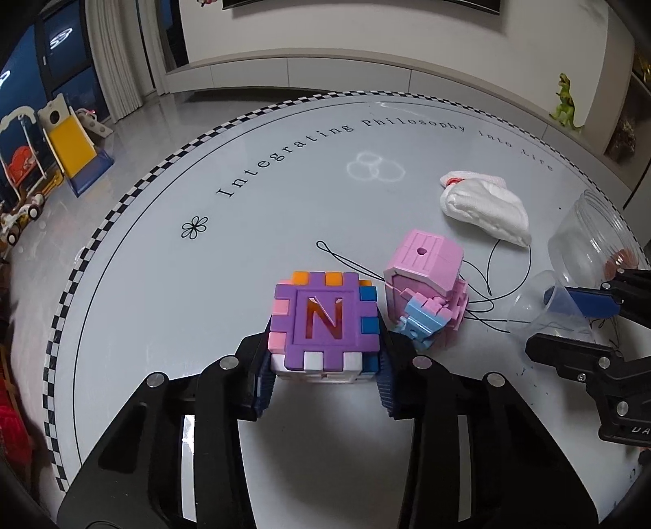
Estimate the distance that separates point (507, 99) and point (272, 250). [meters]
1.156
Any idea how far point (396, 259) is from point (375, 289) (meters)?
0.014
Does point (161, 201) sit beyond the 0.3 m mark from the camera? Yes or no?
No.
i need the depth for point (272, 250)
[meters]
0.154
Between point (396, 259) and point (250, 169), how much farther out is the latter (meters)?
0.113
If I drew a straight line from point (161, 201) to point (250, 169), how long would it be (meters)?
0.089
